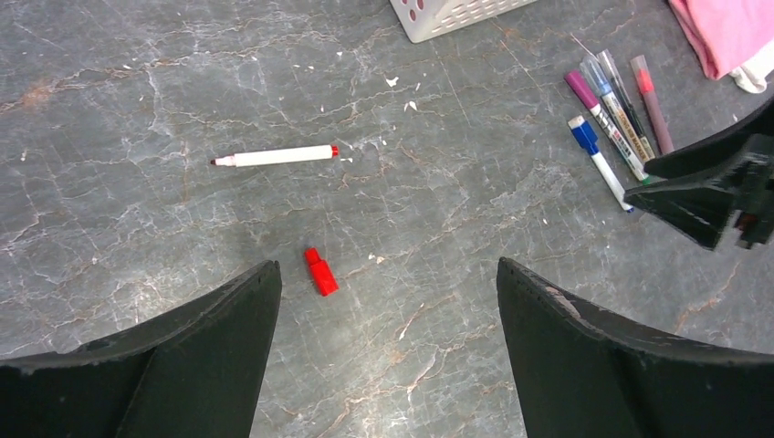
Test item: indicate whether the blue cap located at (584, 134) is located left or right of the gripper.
right
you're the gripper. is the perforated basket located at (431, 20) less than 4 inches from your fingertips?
no
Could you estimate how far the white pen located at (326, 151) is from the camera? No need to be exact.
11 inches
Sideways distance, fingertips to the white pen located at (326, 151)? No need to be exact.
2 inches left
